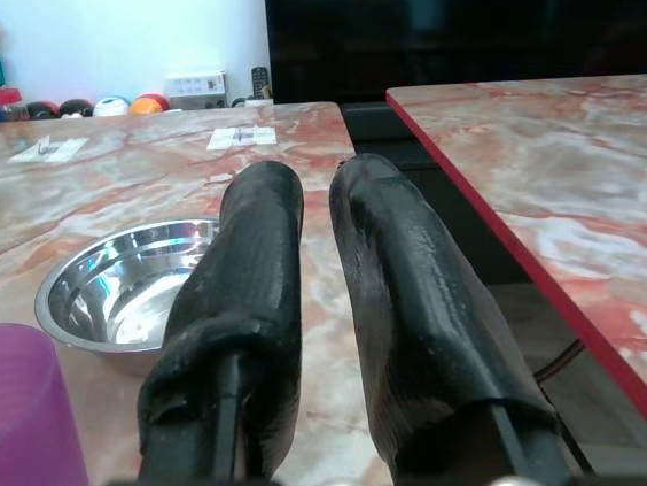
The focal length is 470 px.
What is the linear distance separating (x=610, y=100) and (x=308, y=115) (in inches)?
20.27

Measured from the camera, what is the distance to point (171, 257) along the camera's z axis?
0.34m

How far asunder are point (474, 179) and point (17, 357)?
44.9 centimetres

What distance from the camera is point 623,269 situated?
35.4 cm

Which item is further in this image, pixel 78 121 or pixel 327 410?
pixel 78 121

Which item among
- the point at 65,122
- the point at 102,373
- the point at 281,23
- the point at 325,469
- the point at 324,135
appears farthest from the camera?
the point at 281,23

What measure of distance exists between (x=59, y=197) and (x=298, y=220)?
1.808 feet

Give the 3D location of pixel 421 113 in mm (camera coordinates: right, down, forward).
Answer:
(157, -209, 754)

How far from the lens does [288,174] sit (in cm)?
9.3

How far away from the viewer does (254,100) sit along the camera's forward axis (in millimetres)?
1302

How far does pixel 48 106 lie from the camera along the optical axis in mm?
1310

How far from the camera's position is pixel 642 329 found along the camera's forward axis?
0.30 metres

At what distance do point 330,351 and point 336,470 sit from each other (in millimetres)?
83

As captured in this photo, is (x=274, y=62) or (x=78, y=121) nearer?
(x=78, y=121)

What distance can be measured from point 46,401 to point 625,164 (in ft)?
1.93

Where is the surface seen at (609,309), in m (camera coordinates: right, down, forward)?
(0.190, 0.044, 0.315)

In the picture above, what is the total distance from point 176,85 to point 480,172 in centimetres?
104.6

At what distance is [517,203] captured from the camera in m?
0.45

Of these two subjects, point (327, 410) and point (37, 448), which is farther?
point (327, 410)

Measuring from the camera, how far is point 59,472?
0.18m

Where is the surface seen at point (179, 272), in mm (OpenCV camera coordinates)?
(-106, 22, 337)

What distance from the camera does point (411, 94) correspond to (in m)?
0.87

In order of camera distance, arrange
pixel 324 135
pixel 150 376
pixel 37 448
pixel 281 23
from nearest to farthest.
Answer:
pixel 150 376, pixel 37 448, pixel 324 135, pixel 281 23
